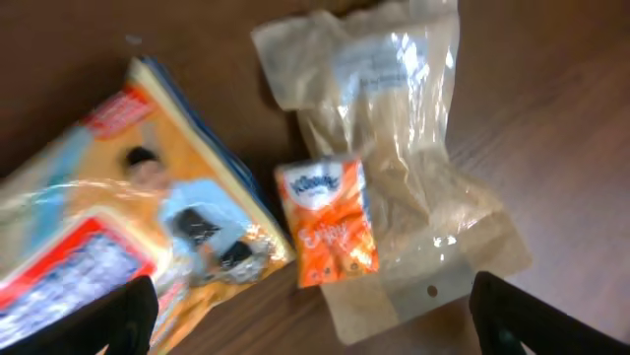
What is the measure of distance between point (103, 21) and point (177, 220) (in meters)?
0.123

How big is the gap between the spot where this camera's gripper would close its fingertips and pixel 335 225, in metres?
0.095

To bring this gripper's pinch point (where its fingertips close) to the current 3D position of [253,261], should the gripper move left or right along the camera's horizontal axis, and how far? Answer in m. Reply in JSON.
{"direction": "left", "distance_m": 0.035}

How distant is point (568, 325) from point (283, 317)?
189 millimetres

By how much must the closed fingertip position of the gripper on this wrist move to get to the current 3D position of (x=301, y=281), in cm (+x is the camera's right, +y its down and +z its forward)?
(-0.7, 2.9, 9.8)

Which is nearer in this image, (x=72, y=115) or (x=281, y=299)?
(x=72, y=115)

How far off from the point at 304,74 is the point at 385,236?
12.0 cm

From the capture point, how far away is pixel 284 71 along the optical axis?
0.207 meters

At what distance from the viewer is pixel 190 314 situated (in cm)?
18.9

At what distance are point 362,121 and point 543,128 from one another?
0.227m

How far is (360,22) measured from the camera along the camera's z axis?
0.213 m

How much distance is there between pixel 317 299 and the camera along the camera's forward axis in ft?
0.763

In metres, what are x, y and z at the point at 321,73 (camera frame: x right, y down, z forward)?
(0.004, -0.065, 0.198)

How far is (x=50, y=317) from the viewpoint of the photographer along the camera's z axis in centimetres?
14.6

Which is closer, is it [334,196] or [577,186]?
[334,196]

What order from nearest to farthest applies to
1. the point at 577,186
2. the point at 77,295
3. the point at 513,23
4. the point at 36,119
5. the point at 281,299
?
the point at 77,295
the point at 36,119
the point at 281,299
the point at 513,23
the point at 577,186

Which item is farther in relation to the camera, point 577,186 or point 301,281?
point 577,186

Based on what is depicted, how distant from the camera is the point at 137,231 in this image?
0.159 metres

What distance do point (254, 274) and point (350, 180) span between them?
7.9 cm

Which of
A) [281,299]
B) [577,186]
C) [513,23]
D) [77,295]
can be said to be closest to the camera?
[77,295]

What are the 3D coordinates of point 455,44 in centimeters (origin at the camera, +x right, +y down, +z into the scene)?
(10.5, -10.0, 23.9)

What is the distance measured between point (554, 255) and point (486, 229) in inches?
5.71

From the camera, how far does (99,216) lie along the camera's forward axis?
0.150m

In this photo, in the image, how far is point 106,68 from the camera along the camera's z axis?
18.2cm

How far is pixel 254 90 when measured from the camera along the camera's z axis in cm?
21.3

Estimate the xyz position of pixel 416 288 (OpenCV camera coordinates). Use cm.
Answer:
(7.4, 8.0, 23.3)

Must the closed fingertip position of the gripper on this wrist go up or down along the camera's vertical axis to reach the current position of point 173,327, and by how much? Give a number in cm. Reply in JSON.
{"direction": "down", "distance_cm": 5.3}
